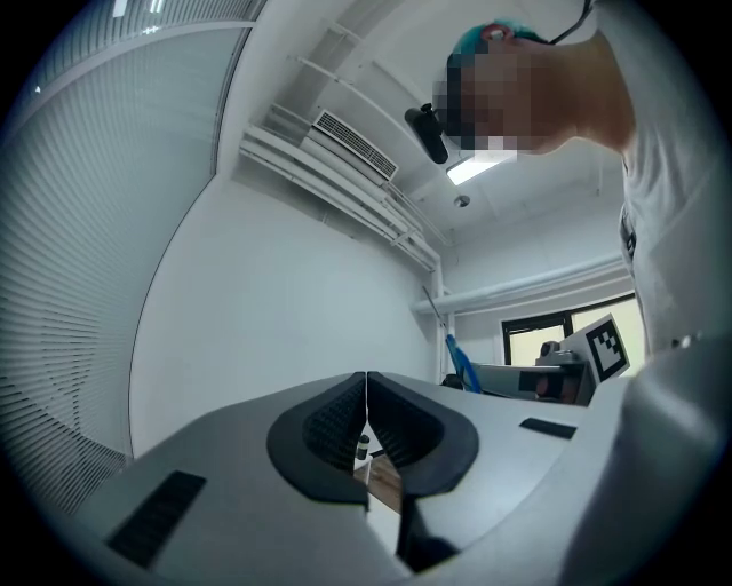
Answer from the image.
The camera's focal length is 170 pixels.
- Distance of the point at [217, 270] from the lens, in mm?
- 1074 millimeters
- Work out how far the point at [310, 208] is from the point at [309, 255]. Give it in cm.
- 58.5 centimeters
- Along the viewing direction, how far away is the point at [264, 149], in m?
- 1.093 meters
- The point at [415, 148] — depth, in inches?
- 61.1 inches
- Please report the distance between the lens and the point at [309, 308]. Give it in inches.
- 59.3 inches
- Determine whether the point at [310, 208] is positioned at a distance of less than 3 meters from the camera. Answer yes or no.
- yes
